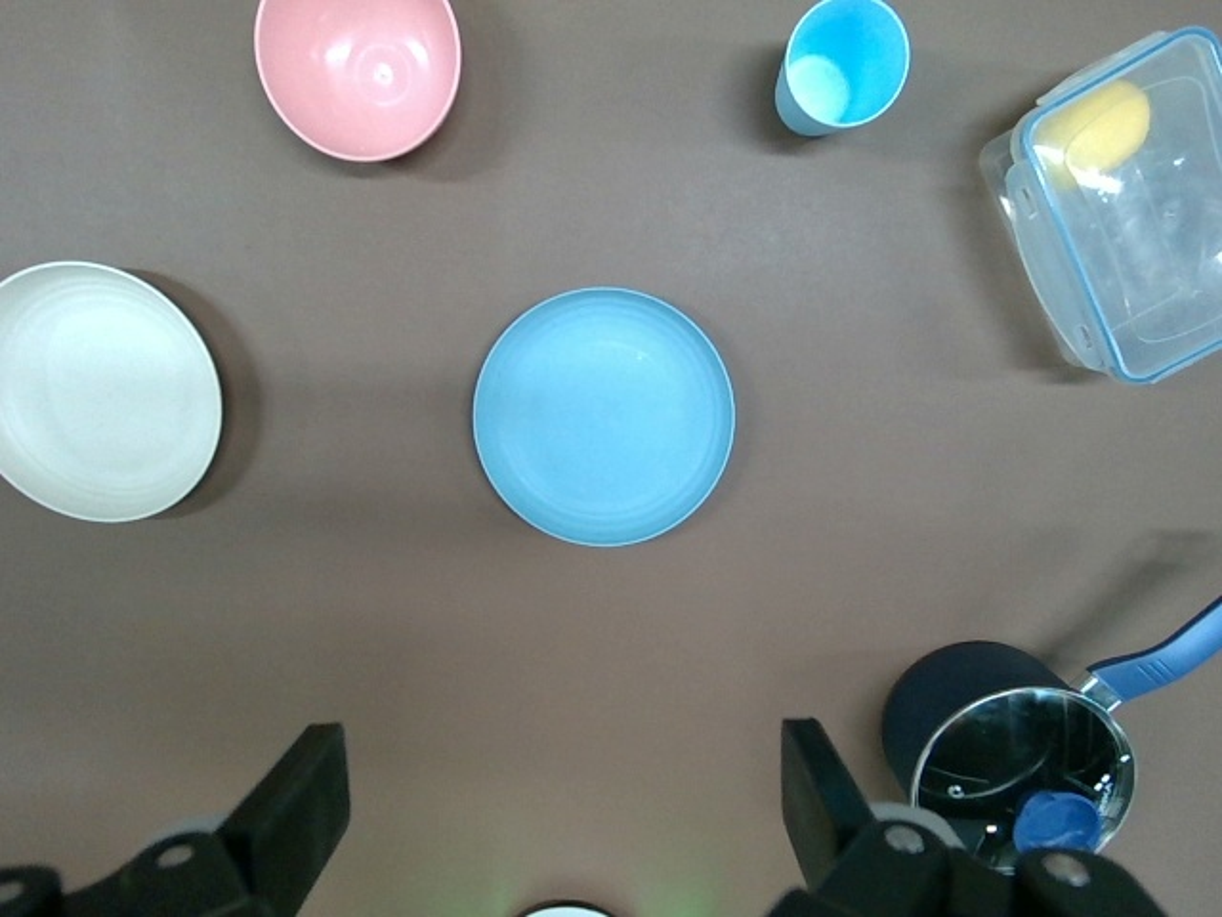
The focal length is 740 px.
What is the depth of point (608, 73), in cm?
52.9
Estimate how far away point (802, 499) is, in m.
0.59
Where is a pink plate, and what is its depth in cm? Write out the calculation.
Position in the image: (358, 75)
Opposite edges: (262, 81), (457, 81)
Apparent size = 457 - 262 = 195 px
True size: about 13.3 cm
Distance from the camera = focal length * true size / apparent size = 740 * 13.3 / 195 = 50.5 cm
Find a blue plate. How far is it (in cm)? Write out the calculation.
Position in the image: (604, 396)
Opposite edges: (474, 417), (734, 417)
Apparent size = 734 - 474 = 260 px
True size: about 19.8 cm
Distance from the camera = focal length * true size / apparent size = 740 * 19.8 / 260 = 56.4 cm
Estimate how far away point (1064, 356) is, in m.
0.57
